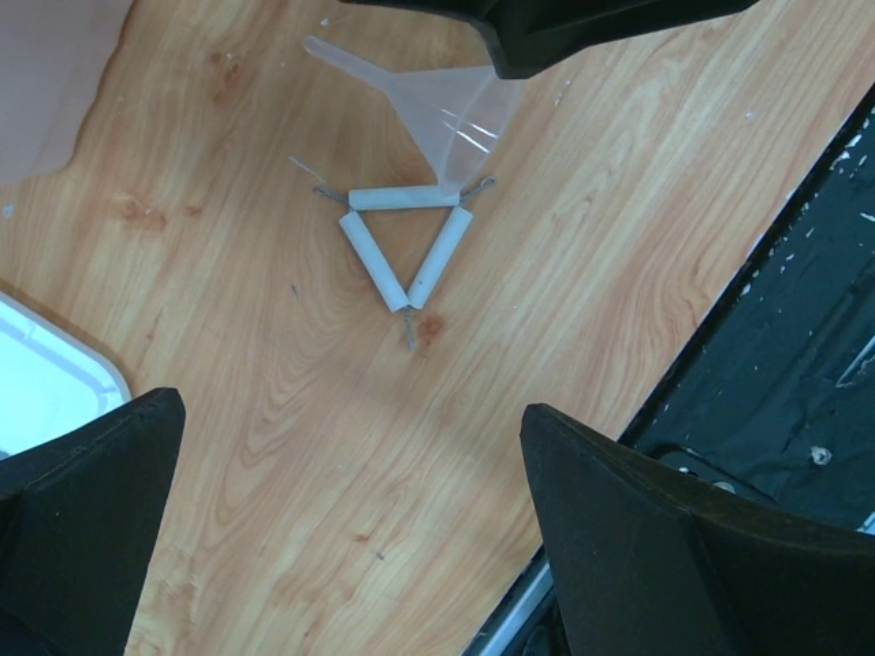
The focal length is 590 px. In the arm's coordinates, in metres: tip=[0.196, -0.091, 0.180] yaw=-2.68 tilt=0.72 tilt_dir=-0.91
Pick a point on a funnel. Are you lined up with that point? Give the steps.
Funnel: at (451, 103)
Spot straight below the gripper: (406, 317)
Error right in the picture ≈ 0.019 m
Error up in the picture ≈ 0.102 m
Picture right, in the arm's axes = (cos(yaw), sin(yaw)) = (cos(-2.68), sin(-2.68)) = (-0.895, -0.445)
Picture up, in the arm's axes = (-sin(yaw), cos(yaw)) = (0.445, -0.895)
Move = error right · picture right + error up · picture up = 0.019 · (-0.895, -0.445) + 0.102 · (0.445, -0.895) = (0.028, -0.100) m
New position = tip + move = (0.196, -0.091) + (0.028, -0.100) = (0.224, -0.191) m
Distance to move = √(0.028² + (-0.100)²) = 0.104 m
Lined up (within 0.02 m)? 0.104 ≥ 0.02, so no
